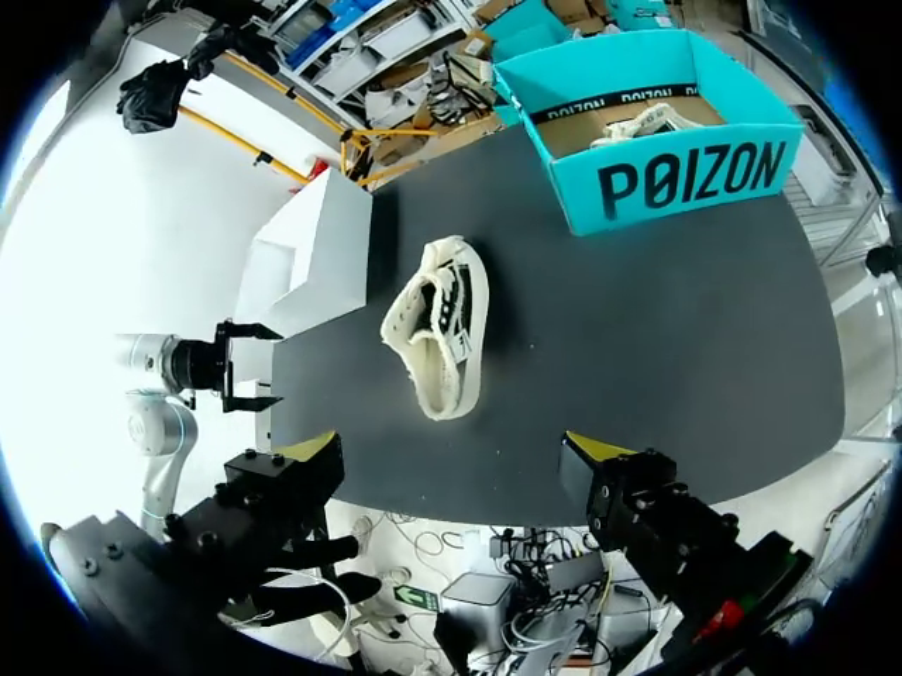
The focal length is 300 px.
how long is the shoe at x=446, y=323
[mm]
242 mm

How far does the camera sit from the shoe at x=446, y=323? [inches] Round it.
14 in

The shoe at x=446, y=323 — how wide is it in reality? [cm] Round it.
13 cm

